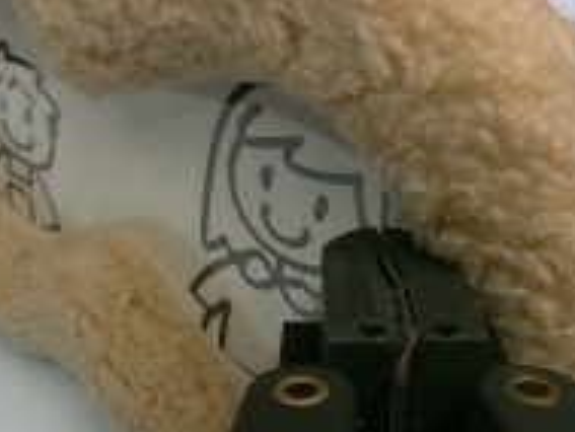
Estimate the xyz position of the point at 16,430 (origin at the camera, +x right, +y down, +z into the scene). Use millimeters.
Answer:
(-70, 56, 170)

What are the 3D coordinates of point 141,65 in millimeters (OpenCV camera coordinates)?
(-24, -25, 112)

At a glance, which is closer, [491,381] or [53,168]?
[491,381]

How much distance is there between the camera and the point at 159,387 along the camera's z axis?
0.142 m

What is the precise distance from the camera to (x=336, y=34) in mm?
89

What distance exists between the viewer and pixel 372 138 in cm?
9.2

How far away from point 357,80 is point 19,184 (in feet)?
0.404

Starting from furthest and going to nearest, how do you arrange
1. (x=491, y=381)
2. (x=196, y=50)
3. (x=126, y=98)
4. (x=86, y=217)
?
1. (x=86, y=217)
2. (x=126, y=98)
3. (x=196, y=50)
4. (x=491, y=381)

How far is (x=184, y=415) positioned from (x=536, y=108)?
9.5 centimetres

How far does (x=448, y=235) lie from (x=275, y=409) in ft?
0.121

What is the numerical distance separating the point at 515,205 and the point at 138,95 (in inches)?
3.10

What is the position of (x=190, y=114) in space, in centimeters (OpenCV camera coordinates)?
(-1.7, -1.8, 12.2)

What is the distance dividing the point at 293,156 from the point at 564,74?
42 mm

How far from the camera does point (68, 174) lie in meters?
0.168

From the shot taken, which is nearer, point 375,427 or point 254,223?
point 375,427

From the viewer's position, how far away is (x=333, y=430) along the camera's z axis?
6.6 centimetres

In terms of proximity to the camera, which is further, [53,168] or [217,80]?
[53,168]

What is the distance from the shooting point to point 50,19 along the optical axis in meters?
0.112

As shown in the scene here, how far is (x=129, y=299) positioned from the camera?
151 mm

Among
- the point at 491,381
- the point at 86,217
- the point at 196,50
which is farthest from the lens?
the point at 86,217

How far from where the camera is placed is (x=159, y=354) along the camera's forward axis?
5.69 inches

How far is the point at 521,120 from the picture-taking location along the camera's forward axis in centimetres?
8.4

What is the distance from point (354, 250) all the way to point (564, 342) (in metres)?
0.032
